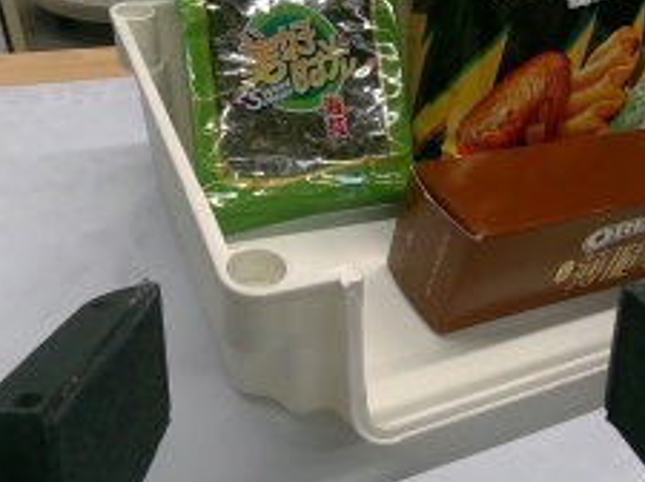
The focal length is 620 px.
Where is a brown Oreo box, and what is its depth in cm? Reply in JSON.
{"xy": [554, 219], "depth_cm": 23.3}
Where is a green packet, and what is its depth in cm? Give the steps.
Pixel: (285, 1)
Opposite edges: (190, 88), (399, 69)
Size in the image = √((399 − 190)² + (88 − 69)²) = 210 px
True size ≈ 10.0 cm
Distance from the camera = focal length × true size / size in the image = 620 × 10.0 / 210 = 29.5 cm
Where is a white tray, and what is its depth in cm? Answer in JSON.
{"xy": [331, 348], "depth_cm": 18.3}
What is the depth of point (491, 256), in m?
0.232
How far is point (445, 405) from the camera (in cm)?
20.2
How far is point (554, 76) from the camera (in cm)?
26.8
